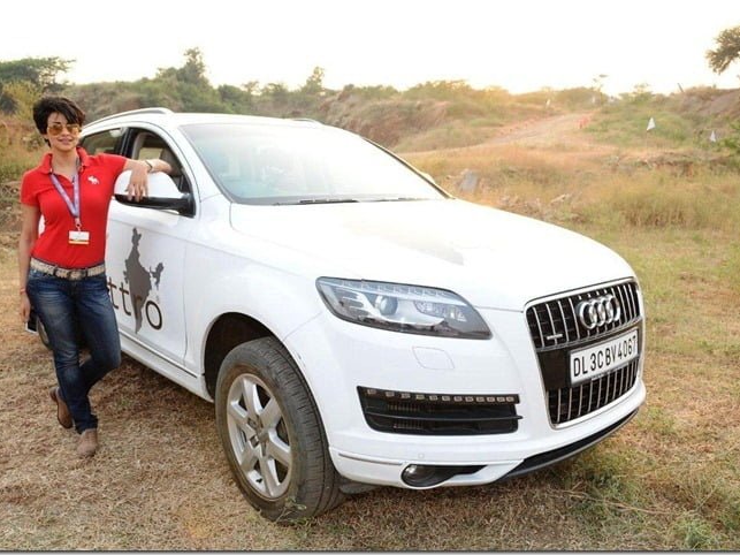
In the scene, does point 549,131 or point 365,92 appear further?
point 365,92

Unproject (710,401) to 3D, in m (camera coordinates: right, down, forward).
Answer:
(1.91, 0.70, 3.64)

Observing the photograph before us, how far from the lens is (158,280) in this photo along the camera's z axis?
3.03 m

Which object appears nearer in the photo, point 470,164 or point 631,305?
point 631,305

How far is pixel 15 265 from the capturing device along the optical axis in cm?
766

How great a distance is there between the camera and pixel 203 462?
2949 millimetres

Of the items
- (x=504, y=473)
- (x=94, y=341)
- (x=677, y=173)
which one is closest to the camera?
(x=504, y=473)

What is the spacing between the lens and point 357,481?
224cm

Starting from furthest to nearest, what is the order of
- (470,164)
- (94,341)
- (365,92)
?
(365,92) → (470,164) → (94,341)

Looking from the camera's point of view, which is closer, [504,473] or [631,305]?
[504,473]

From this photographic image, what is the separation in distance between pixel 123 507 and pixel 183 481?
0.28 metres

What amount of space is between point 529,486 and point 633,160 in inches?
662

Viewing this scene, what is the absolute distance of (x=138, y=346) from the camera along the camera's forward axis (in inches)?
131

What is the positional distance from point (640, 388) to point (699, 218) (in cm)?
822

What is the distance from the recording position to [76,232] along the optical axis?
2.81 m

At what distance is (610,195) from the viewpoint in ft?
36.9

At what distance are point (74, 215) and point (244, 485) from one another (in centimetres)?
139

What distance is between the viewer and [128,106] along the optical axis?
4007cm

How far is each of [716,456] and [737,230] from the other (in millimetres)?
7152

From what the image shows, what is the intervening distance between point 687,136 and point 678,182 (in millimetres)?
15710

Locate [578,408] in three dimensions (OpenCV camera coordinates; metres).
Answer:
(0.75, 0.47, 2.31)

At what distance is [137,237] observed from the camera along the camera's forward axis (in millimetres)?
3187

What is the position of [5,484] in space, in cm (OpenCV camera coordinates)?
(-160, 91, 276)
